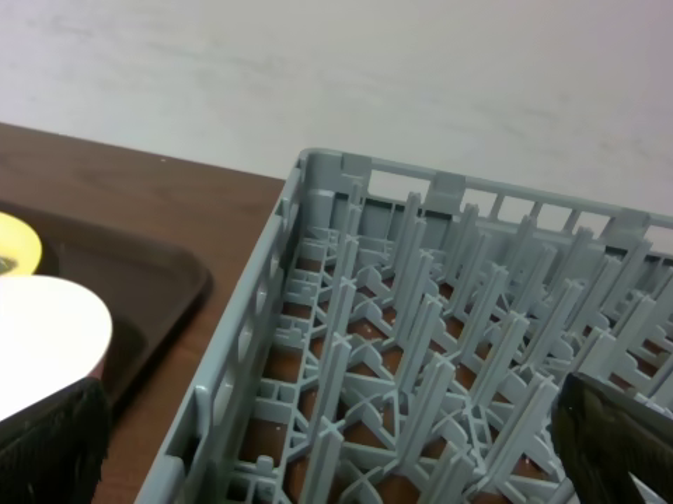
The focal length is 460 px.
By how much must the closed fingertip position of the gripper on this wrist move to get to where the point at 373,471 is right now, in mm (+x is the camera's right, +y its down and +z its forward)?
(23, 84, 152)

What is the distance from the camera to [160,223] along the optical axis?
0.464 meters

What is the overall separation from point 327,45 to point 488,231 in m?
0.281

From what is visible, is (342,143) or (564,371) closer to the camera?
(564,371)

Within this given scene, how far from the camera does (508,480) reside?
26.7 centimetres

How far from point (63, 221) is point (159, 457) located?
0.342 metres

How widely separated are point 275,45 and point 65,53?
270 millimetres

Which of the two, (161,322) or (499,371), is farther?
(161,322)

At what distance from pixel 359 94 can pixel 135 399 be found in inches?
16.50

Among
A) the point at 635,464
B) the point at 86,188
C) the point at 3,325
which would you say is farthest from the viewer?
the point at 86,188

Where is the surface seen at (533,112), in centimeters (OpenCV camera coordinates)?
(23.5, -16.7, 54.7)

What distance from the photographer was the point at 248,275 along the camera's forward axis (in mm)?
251

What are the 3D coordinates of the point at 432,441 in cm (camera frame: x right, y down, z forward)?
(6.0, 12.0, 28.8)

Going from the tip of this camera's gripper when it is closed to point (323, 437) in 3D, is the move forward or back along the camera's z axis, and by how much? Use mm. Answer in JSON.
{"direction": "forward", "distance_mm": 84}

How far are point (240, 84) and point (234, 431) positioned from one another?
44.3 centimetres

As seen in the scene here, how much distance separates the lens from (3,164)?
508mm

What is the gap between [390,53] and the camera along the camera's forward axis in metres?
0.526

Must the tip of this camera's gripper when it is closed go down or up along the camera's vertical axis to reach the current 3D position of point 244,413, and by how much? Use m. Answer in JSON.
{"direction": "down", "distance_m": 0.057}

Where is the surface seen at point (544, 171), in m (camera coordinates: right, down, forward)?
(0.263, -0.102, 0.581)

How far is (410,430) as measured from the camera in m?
0.251

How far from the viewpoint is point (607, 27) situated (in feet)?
1.635

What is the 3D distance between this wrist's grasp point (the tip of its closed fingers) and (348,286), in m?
0.176

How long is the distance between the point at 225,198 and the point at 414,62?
0.272 meters

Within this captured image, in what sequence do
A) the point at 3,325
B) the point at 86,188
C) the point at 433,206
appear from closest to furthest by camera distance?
the point at 3,325, the point at 433,206, the point at 86,188

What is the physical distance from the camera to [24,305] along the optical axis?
0.280 metres

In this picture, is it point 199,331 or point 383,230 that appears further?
point 383,230

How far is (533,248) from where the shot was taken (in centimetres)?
46.2
